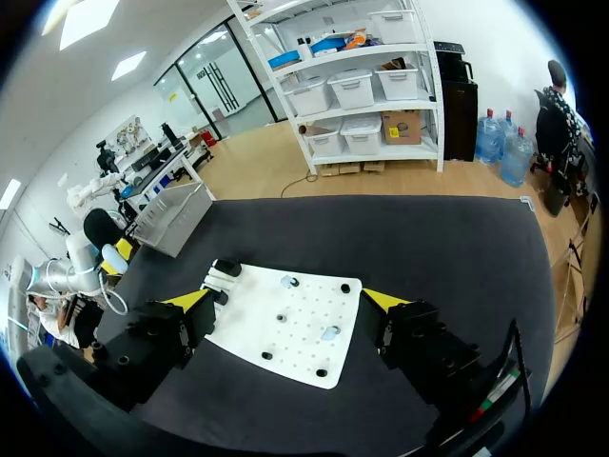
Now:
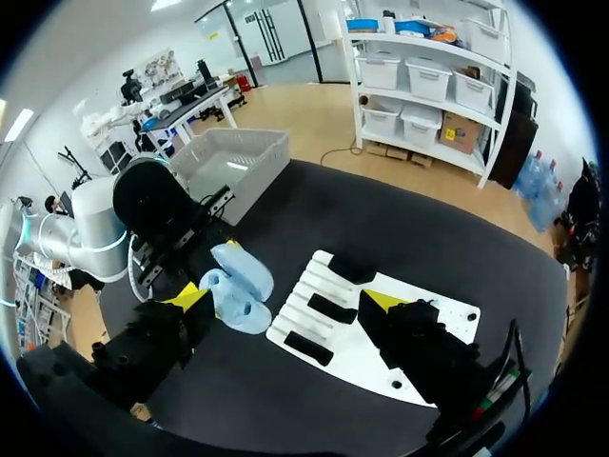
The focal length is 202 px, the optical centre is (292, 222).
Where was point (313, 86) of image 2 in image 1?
[270, 126]
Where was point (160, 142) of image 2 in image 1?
[140, 207]
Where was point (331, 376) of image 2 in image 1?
[222, 350]
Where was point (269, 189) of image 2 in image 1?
[197, 227]
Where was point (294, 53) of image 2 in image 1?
[250, 99]
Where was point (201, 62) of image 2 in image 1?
[164, 125]
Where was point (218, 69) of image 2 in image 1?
[183, 128]
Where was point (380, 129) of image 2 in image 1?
[327, 151]
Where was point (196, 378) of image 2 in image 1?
hidden
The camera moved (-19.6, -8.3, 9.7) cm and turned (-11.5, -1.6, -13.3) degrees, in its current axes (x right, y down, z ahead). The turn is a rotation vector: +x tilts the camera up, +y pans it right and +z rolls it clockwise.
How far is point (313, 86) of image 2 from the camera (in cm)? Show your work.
In image 1: (270, 126)
Lens distortion: too large to triangulate
Depth by eye ≈ 293.2 cm
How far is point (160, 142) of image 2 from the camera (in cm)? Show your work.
In image 1: (140, 207)
Lens distortion: too large to triangulate
Depth by eye ≈ 243.1 cm
